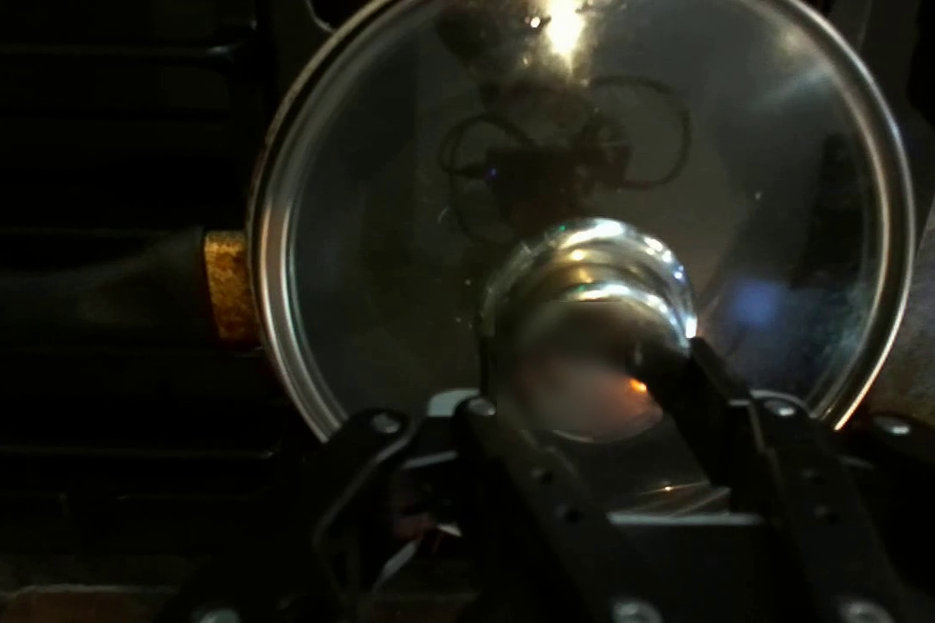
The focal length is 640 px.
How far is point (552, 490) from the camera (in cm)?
9.4
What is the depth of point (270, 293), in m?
0.188
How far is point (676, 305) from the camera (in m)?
0.166
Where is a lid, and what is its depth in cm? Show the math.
Location: (490, 119)
Edge pixels: (251, 221), (910, 205)
Apparent size = √((910 − 251)² + (221 − 205)²) = 659 px
True size ≈ 18.9 cm
Distance from the camera = focal length × true size ÷ apparent size = 640 × 18.9 ÷ 659 = 18.4 cm
